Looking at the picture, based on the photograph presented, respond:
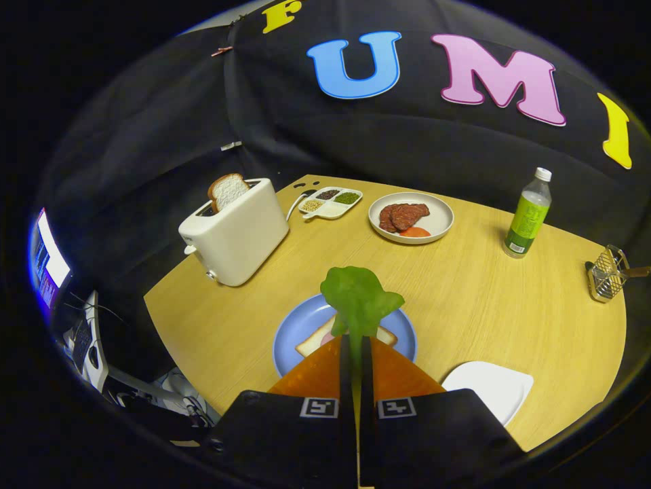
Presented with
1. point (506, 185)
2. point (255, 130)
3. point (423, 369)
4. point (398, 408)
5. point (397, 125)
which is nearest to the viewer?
point (398, 408)

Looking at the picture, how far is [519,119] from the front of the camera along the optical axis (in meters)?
0.301

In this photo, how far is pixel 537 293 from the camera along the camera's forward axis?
254 mm

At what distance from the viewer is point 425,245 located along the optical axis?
1.390 ft

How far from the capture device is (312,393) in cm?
7.5

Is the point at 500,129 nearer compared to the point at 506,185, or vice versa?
the point at 500,129

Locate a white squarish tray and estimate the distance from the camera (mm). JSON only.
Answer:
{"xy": [491, 387], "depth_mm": 165}

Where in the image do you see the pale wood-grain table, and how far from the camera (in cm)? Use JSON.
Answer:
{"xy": [496, 305], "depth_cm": 27.2}

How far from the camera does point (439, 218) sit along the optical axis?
474 mm

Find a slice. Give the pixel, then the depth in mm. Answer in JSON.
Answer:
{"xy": [228, 190], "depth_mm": 394}

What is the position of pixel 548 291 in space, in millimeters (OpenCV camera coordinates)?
(406, 96, 244)

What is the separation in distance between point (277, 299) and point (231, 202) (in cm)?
22.7

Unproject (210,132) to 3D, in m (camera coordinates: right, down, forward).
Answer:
(-0.522, -0.551, 0.754)

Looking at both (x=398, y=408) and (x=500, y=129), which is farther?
(x=500, y=129)

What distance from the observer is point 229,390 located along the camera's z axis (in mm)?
260

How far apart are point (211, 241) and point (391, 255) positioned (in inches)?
13.38

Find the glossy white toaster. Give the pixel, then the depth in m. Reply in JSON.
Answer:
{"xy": [234, 231], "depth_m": 0.390}

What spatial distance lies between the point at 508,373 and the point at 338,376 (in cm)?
27.9

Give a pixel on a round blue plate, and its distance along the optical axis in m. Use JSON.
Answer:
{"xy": [289, 337], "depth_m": 0.291}

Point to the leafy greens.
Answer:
[359,297]

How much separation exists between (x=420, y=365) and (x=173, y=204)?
38.89 inches

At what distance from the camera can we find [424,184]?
62.4 cm

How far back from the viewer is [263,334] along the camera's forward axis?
0.339 metres
